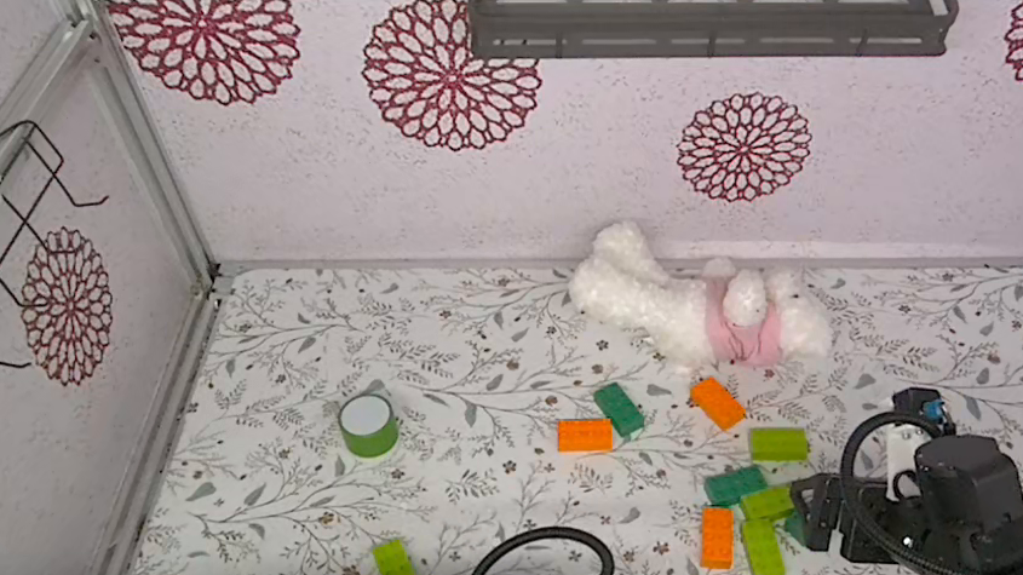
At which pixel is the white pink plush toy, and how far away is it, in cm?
(717, 315), 104.7 cm
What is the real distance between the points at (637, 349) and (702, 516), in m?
0.253
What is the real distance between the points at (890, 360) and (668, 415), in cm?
29.7
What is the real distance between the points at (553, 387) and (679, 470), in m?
0.189
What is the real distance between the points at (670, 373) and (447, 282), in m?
0.336
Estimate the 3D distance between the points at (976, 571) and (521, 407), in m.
0.599
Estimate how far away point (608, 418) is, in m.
1.070
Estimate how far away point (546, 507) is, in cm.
100.5
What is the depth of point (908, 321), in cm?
118.4
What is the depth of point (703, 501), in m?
1.006
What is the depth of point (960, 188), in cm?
119.7
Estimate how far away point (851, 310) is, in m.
1.195
